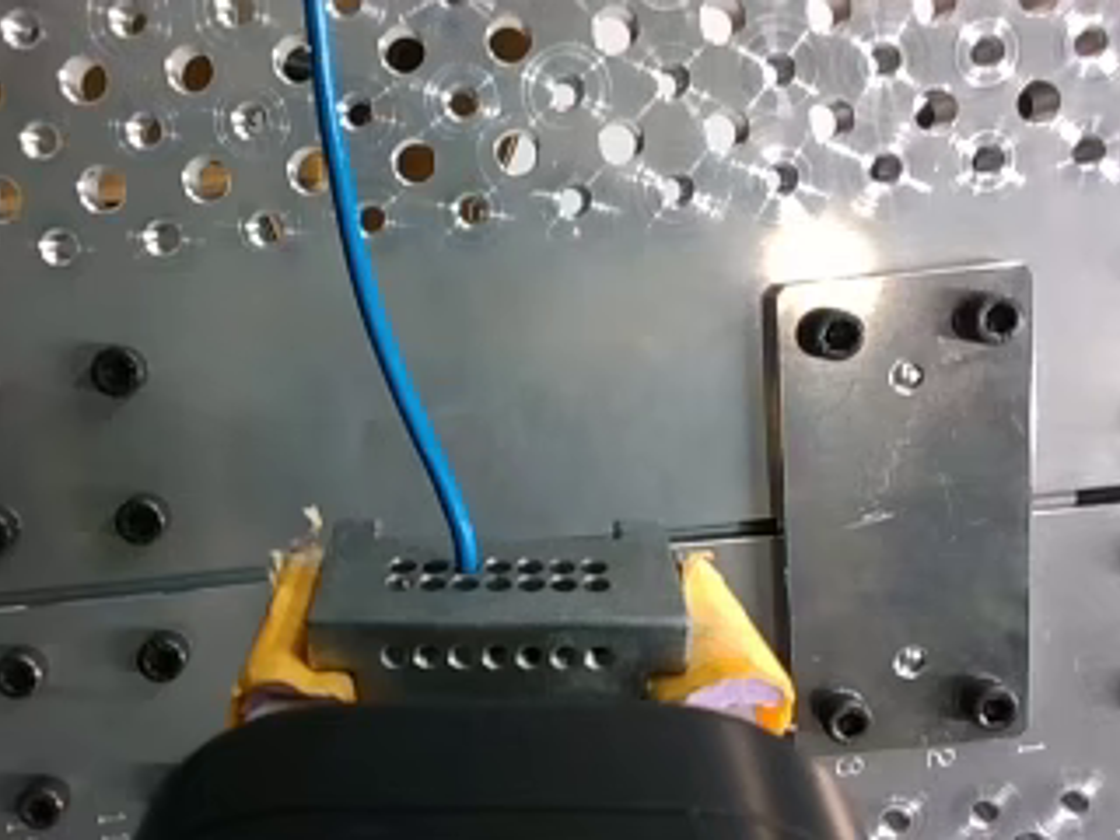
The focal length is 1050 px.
Operator: How wide does the flat plate measure? Round it.
Robot: About 5 cm.
Operator: Quick question, how long is the flat plate? Round it.
Robot: About 10 cm.
Operator: Who is nearer to the camera, the clamped connector or the flat plate?
Robot: The clamped connector.
